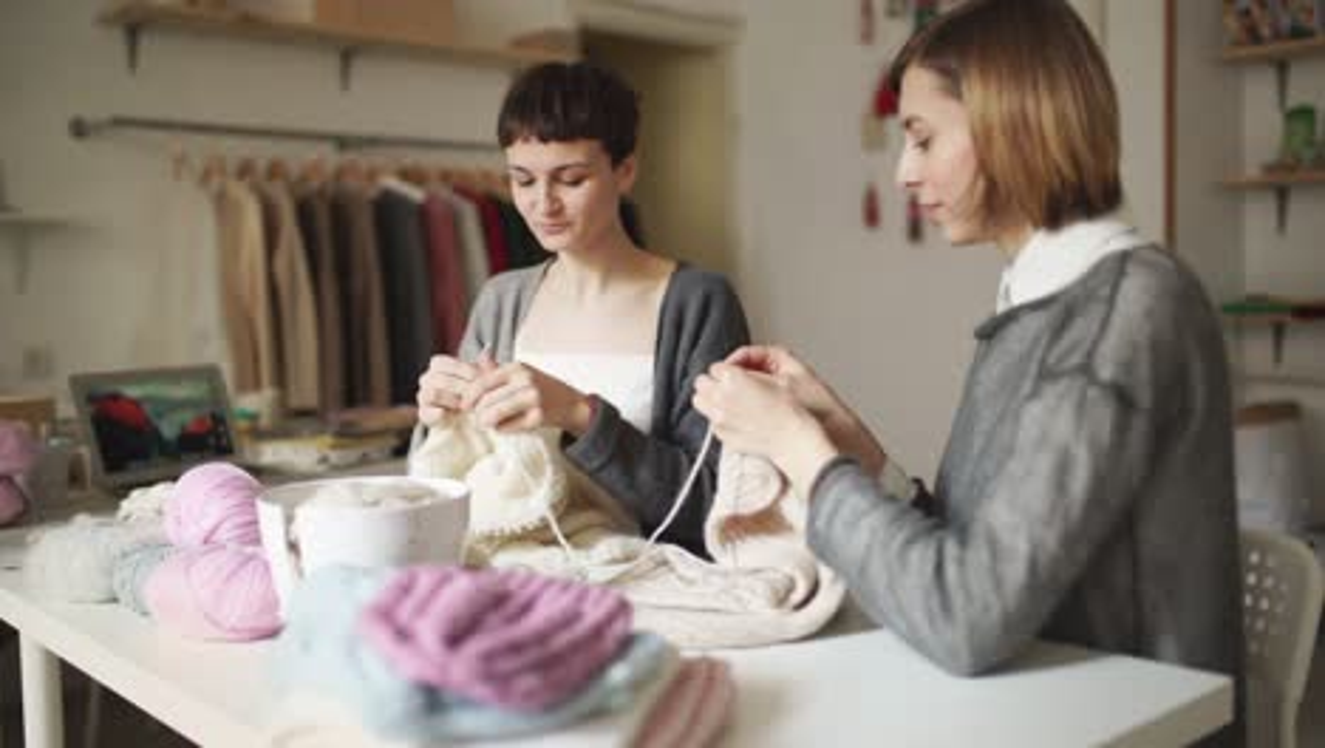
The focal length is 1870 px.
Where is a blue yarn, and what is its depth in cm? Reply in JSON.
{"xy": [411, 704], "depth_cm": 144.7}
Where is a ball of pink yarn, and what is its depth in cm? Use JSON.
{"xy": [213, 593], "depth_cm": 179.9}
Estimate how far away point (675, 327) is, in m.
2.442
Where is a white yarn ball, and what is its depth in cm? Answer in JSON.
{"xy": [83, 556], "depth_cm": 197.0}
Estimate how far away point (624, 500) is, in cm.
217.6
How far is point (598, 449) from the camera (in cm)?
214.3
